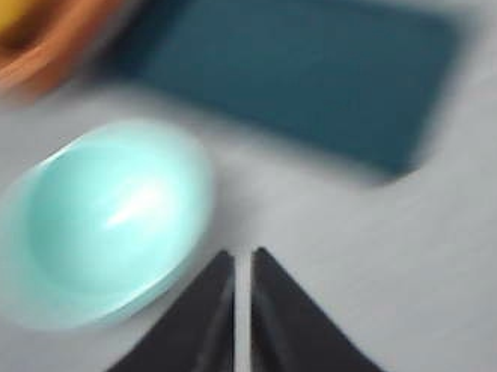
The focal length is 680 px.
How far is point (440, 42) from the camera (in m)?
0.516
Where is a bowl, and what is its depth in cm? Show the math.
Position in the image: (98, 226)
Edge pixels: (51, 156), (148, 305)
Size in pixels = √((148 - 51)² + (305 - 156)²) = 178 px
True size ≈ 11.3 cm
Distance from the camera = focal length · true size / size in pixels = 680 · 11.3 / 178 = 43.2 cm
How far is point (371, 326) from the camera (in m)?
0.402
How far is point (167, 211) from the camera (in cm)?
46.7
